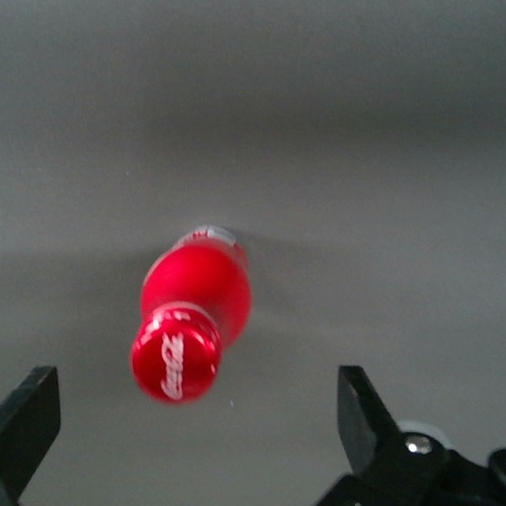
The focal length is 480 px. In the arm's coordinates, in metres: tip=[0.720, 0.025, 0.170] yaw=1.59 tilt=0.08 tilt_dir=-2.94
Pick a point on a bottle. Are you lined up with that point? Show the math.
Bottle: pixel (197, 285)
Spot straight below the gripper: (193, 374)
Error right in the image: about -0.001 m
Error up in the image: about 0.023 m
Image right, in the arm's axes = (cos(yaw), sin(yaw)) = (cos(1.59), sin(1.59)) = (-0.019, 1.000)
Image up, in the arm's axes = (-sin(yaw), cos(yaw)) = (-1.000, -0.019)
Move = error right * image right + error up * image up = -0.001 * (-0.019, 1.000) + 0.023 * (-1.000, -0.019) = (-0.023, -0.001) m
New position = tip + move = (0.720, 0.025) + (-0.023, -0.001) = (0.697, 0.024) m
Length of the move = sqrt((-0.023)^2 + (-0.001)^2) = 0.023 m
Lined up (within 0.02 m)? 0.023 >= 0.02, so no
